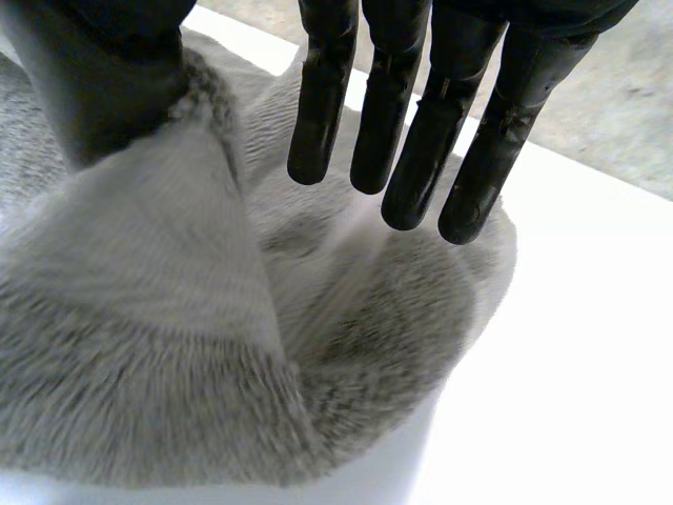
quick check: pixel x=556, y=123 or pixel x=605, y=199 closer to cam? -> Pixel x=605, y=199, it seems.
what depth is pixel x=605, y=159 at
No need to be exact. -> I'd estimate 58 cm.
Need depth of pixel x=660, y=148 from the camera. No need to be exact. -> Roughly 55 cm from the viewpoint.
